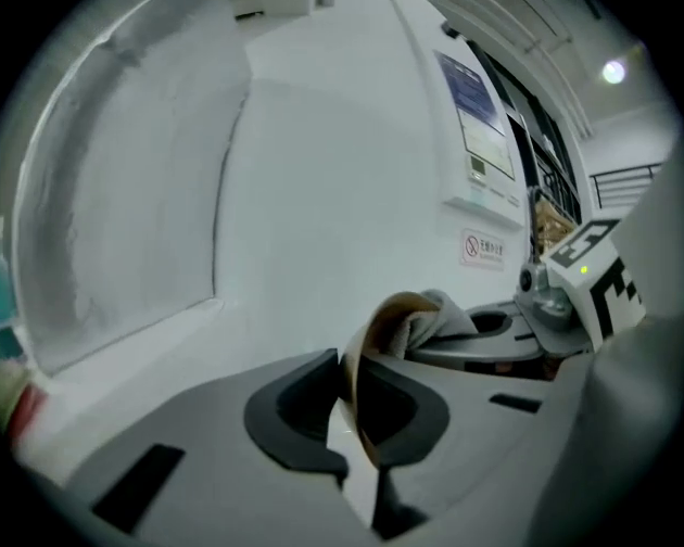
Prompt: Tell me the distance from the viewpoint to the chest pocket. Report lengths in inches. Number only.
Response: no chest pocket visible

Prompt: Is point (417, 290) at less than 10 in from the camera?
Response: no

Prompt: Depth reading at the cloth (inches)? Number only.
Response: 4.1

